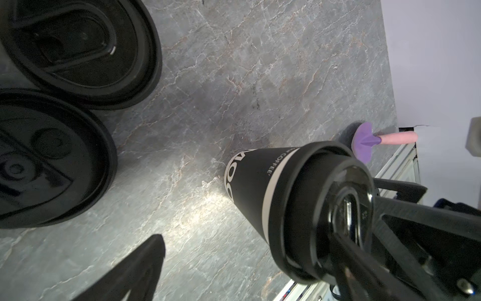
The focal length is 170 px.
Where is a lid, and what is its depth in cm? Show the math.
Location: (59, 154)
Endpoints: (58, 99), (58, 222)
Span in pixels = 222 - 99 = 123 px
True span ≈ 8.0 cm
Depth = focal length × true span / span in pixels = 170 × 8.0 / 123 = 11.1 cm
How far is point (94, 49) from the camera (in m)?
0.112
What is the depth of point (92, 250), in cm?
14.2
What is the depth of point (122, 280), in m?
0.065
